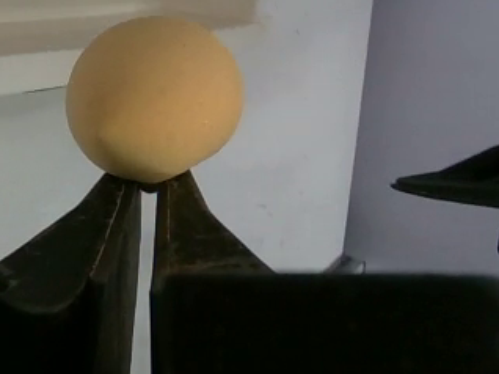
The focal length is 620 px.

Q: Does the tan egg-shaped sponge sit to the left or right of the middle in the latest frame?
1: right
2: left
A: 2
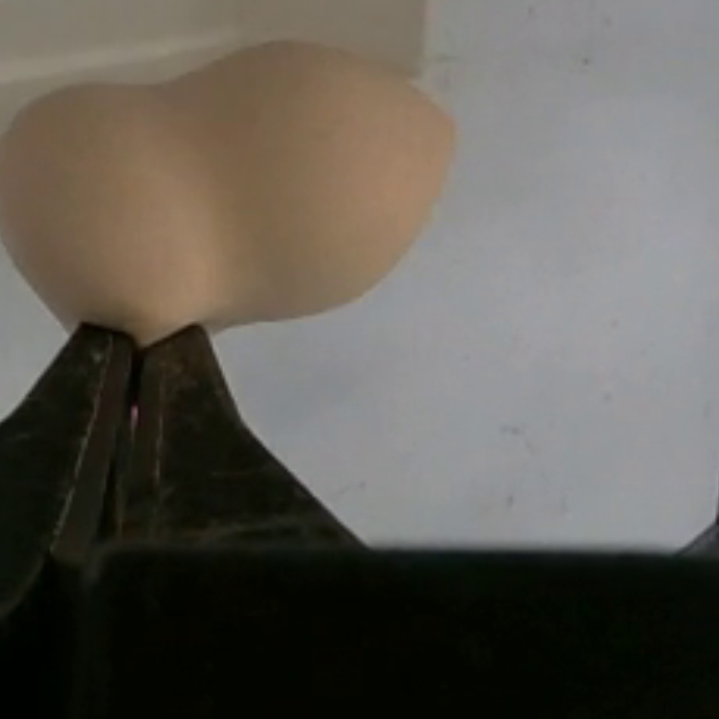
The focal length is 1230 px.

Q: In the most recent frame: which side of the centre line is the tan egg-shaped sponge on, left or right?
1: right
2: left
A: 2
